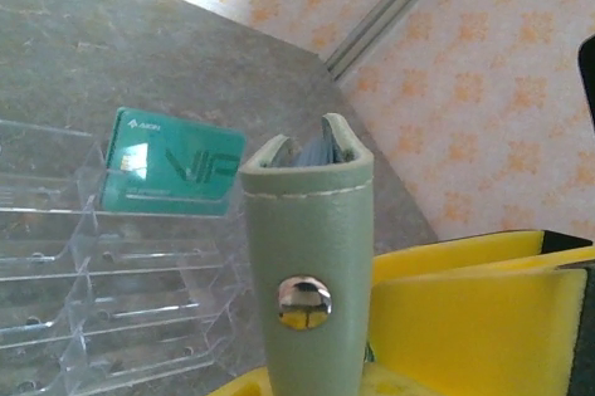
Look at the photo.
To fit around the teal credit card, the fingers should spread six centimetres.
